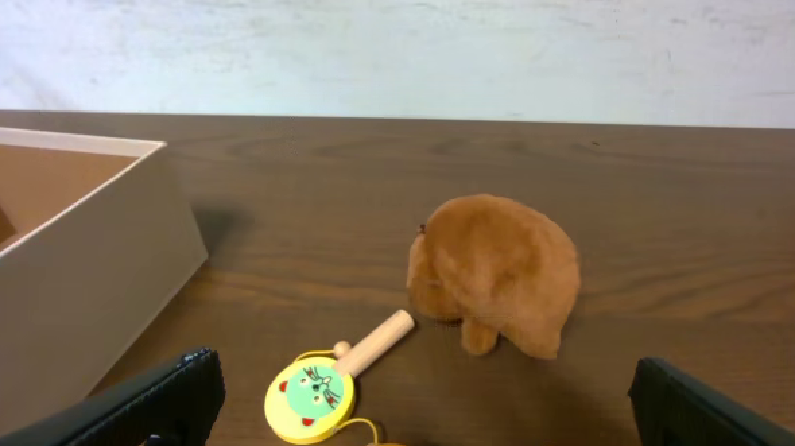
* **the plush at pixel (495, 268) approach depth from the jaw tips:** 142 millimetres.
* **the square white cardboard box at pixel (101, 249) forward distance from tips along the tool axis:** 150 millimetres.
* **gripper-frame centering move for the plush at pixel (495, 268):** Right 39 millimetres; down 52 millimetres.
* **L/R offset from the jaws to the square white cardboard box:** Left 187 millimetres.
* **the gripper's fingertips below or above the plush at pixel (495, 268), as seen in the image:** Below.
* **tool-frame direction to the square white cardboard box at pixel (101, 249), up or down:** Down.
